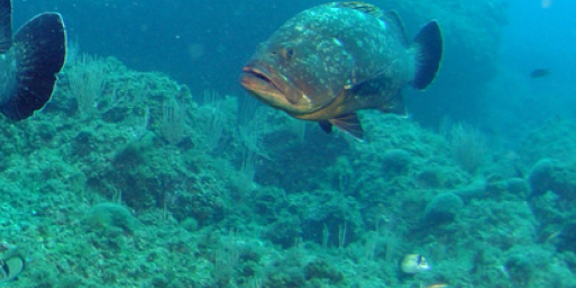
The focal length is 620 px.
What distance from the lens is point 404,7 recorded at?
20218 mm

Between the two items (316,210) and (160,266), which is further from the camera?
(316,210)

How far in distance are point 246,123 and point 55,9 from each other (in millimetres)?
13025

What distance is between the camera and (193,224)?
7.93m

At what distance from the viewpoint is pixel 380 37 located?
16.9 ft

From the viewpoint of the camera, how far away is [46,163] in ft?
24.9

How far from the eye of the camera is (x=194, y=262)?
7.08 meters

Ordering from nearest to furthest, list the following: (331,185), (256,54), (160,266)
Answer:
(256,54) < (160,266) < (331,185)

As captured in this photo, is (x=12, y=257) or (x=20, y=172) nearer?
(x=12, y=257)

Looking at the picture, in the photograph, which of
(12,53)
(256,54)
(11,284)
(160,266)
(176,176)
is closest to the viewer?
(12,53)

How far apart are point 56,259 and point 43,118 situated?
297 cm

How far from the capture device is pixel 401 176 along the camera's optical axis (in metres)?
10.8

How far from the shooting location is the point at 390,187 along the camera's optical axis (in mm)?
10539

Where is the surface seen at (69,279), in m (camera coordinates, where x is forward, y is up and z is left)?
(5.85, -1.36, 2.20)

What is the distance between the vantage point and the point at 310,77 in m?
4.56

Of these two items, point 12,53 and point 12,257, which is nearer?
point 12,53

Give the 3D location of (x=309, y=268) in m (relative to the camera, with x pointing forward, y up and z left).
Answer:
(6.72, -1.33, -0.19)

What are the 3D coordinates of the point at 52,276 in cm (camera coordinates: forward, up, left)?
(587, -134, 238)

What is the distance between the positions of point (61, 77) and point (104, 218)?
145 inches

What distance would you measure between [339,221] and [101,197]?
12.3 ft

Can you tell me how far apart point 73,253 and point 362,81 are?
354 cm

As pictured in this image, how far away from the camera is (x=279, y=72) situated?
4.49 m

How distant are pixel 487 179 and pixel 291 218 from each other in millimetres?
3280
